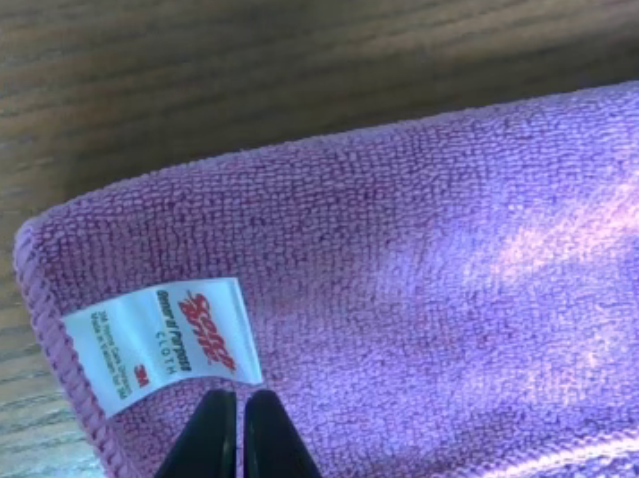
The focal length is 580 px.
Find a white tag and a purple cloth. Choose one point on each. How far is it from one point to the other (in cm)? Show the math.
White tag: at (167, 335), depth: about 11.4 cm
Purple cloth: at (516, 265), depth: about 12.5 cm
Offset across the image: about 7.5 cm
Depth offset = 12.5 - 11.4 = 1.1 cm
Straight-line distance = sqrt(offset across the image^2 + depth offset^2) = sqrt(7.5^2 + 1.1^2) = 7.6 cm
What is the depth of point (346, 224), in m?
0.12
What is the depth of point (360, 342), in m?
0.12
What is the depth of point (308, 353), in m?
0.12
